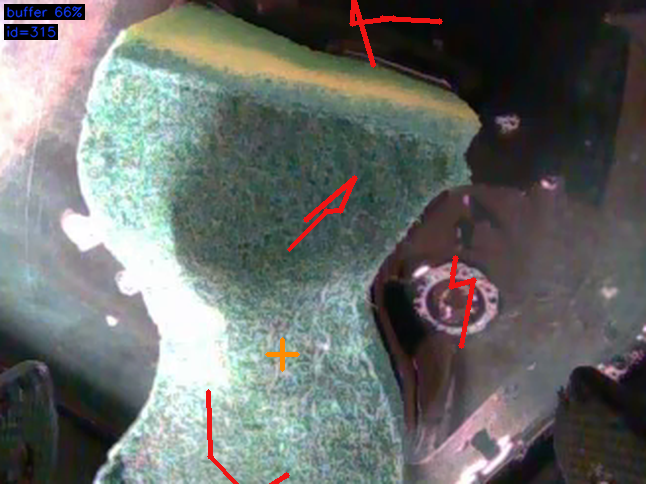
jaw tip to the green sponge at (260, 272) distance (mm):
25
